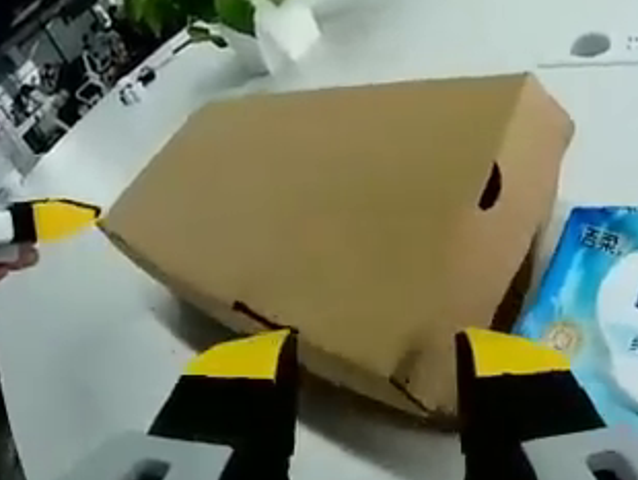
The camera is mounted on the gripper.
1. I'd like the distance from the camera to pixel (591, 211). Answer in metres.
0.171 m
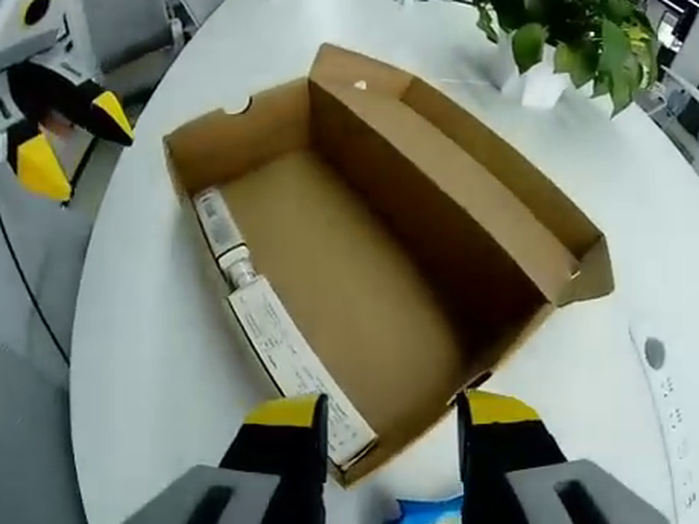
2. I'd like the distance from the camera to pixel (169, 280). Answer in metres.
0.264 m
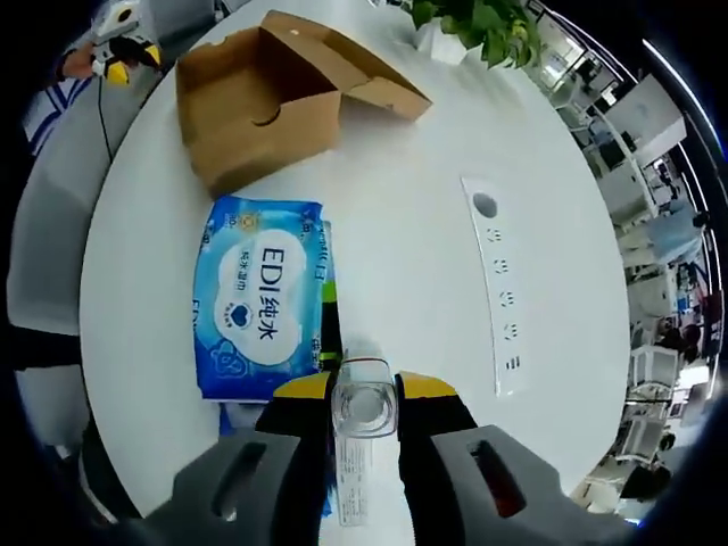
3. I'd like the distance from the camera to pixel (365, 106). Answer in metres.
0.298 m
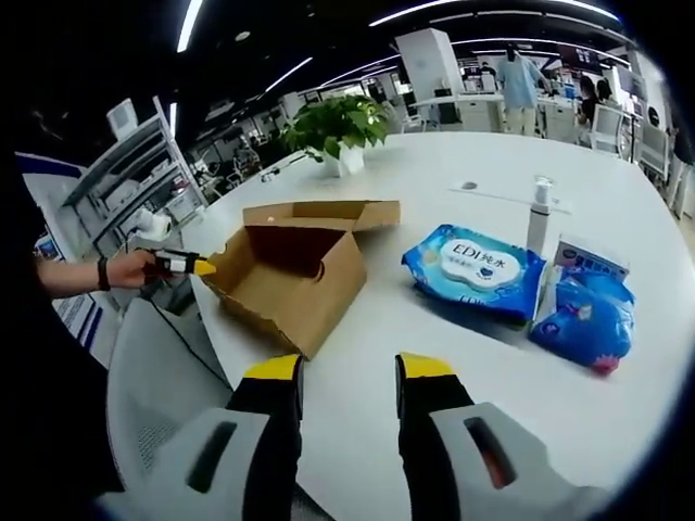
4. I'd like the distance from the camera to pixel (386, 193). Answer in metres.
0.557 m
